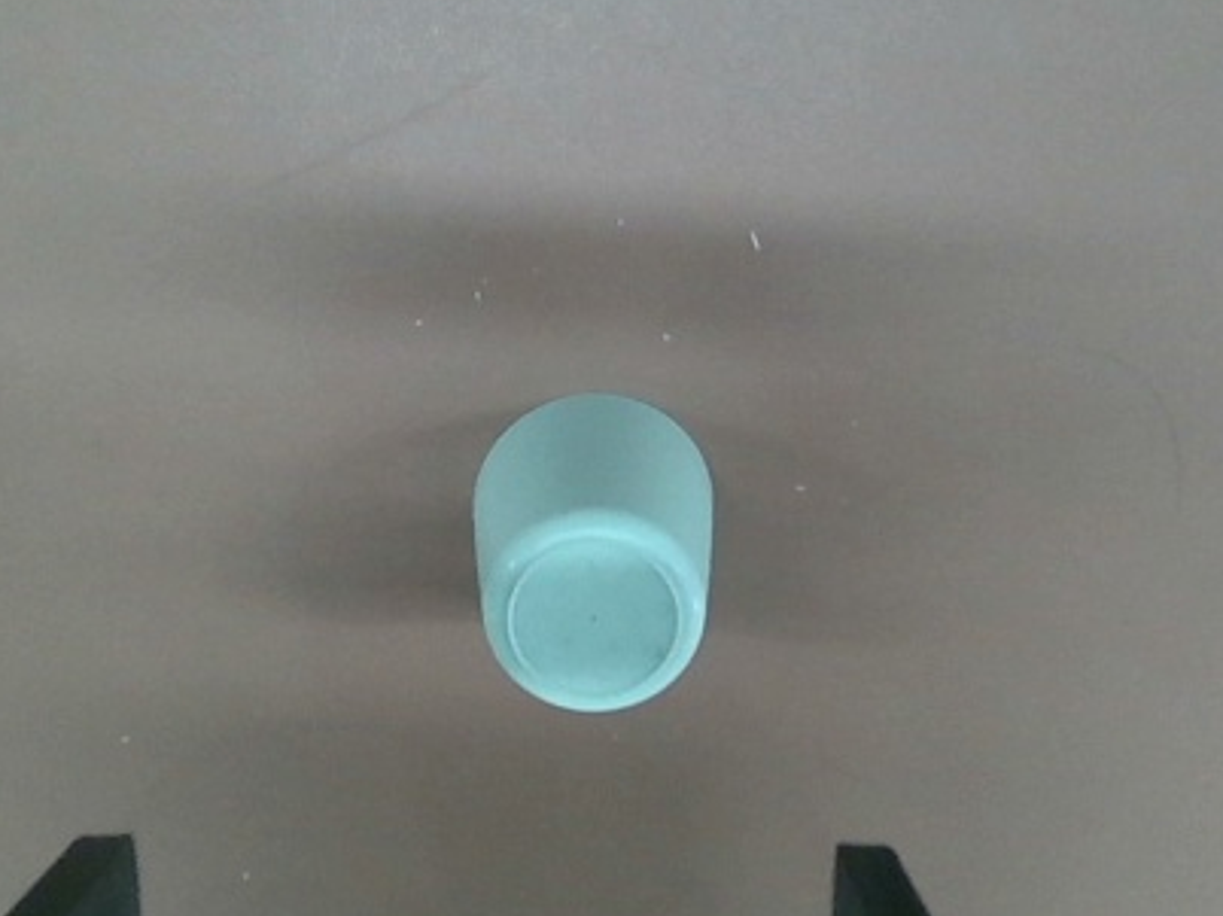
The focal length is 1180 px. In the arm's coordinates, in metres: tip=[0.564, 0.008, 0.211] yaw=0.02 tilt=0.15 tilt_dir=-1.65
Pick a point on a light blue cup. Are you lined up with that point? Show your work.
Light blue cup: pixel (591, 491)
Going straight down, the gripper lands at: (534, 541)
Error right in the image ≈ 0.015 m
Error up in the image ≈ 0.008 m
Image right, in the arm's axes = (cos(yaw), sin(yaw)) = (cos(0.02), sin(0.02)) = (1.000, 0.020)
Image up, in the arm's axes = (-sin(yaw), cos(yaw)) = (-0.020, 1.000)
Move = error right × image right + error up × image up = 0.015 × (1.000, 0.020) + 0.008 × (-0.020, 1.000) = (0.015, 0.008) m
Target = tip + move = (0.564, 0.008) + (0.015, 0.008) = (0.579, 0.016) m
Length of the move = √(0.015² + 0.008²) = 0.017 m
Lined up (within 0.02 m)? 0.017 < 0.02, so yes
